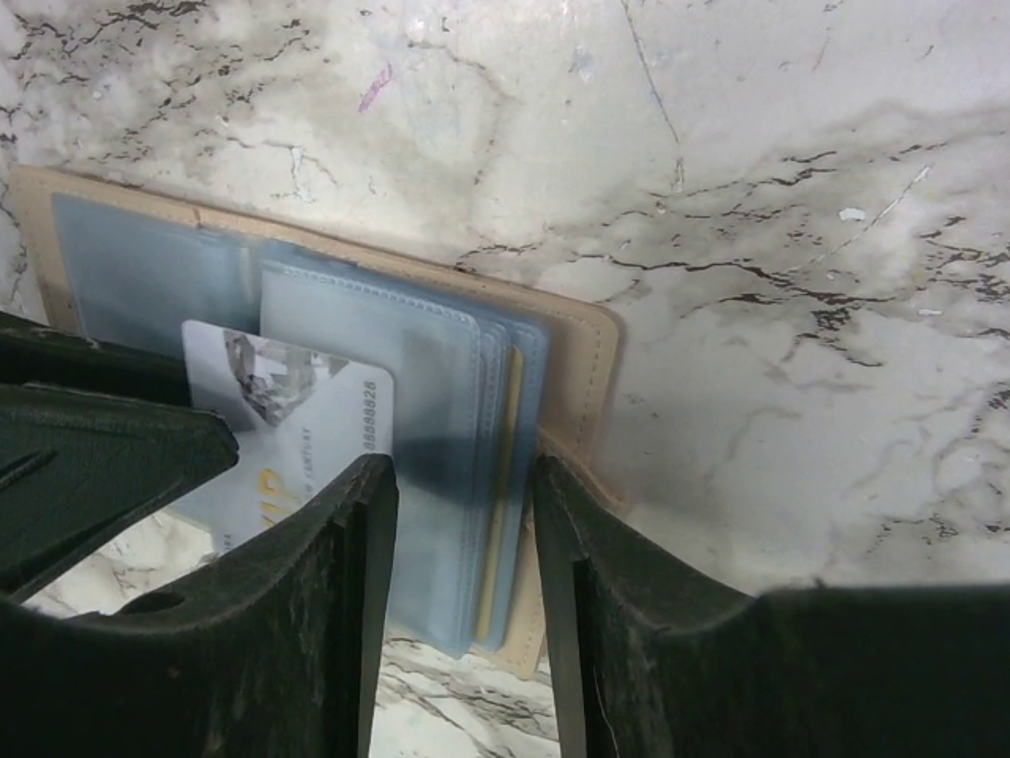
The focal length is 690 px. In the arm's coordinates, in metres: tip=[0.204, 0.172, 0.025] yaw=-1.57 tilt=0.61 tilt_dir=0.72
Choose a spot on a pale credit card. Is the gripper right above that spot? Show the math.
Pale credit card: at (303, 401)
Going straight down, the gripper lands at: (467, 465)
Offset right in the picture ≈ -0.039 m
Offset up in the picture ≈ 0.010 m
Picture right, in the arm's axes = (cos(yaw), sin(yaw)) = (cos(-1.57), sin(-1.57)) = (0.001, -1.000)
Picture up, in the arm's axes = (-sin(yaw), cos(yaw)) = (1.000, 0.001)
Move = offset right × picture right + offset up × picture up = -0.039 × (0.001, -1.000) + 0.010 × (1.000, 0.001) = (0.010, 0.039) m
Target = tip + move = (0.204, 0.172) + (0.010, 0.039) = (0.214, 0.211) m
Length of the move = √(0.010² + 0.039²) = 0.040 m
Lined up (within 0.02 m)? 0.040 ≥ 0.02, so no
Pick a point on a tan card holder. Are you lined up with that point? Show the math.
Tan card holder: at (583, 327)
Going straight down, the gripper lands at: (467, 465)
Offset right in the picture ≈ 0.021 m
Offset up in the picture ≈ 0.031 m
Picture right, in the arm's axes = (cos(yaw), sin(yaw)) = (cos(-1.57), sin(-1.57)) = (0.001, -1.000)
Picture up, in the arm's axes = (-sin(yaw), cos(yaw)) = (1.000, 0.001)
Move = offset right × picture right + offset up × picture up = 0.021 × (0.001, -1.000) + 0.031 × (1.000, 0.001) = (0.031, -0.021) m
Target = tip + move = (0.204, 0.172) + (0.031, -0.021) = (0.235, 0.151) m
Length of the move = √(0.031² + (-0.021)²) = 0.037 m
Lined up (within 0.02 m)? 0.037 ≥ 0.02, so no
